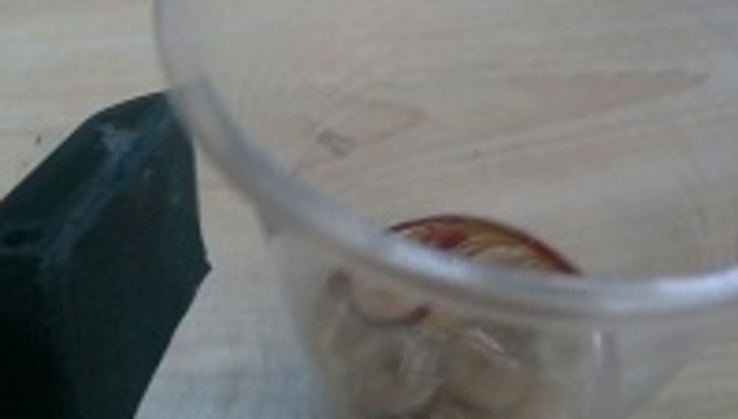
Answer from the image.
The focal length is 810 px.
> Identify the one closer to the camera: pixel <268, 302> or pixel <9, 94>.
pixel <268, 302>
> Could you check if pixel <42, 142> is closer to the camera than 0.07 metres? Write 1 for yes and 0 for no.
0
> How far from the camera would you say pixel <250, 387> is, in meters?
0.150
> Estimate the camera's range to pixel <261, 342>. Report lengths in meters.
0.155
> Would you say pixel <57, 98> lies more than 0.08 metres from where the camera is? Write 1 for yes and 0 for no.
1
> From where this photo was taken, how far away is pixel <139, 35>, in meters?
0.199
> Give me the direct distance from pixel <268, 302> to pixel <139, 35>. Report lengths in meters.
0.082
> Pixel <57, 98> is how far from pixel <250, 387>, in meters?
0.085
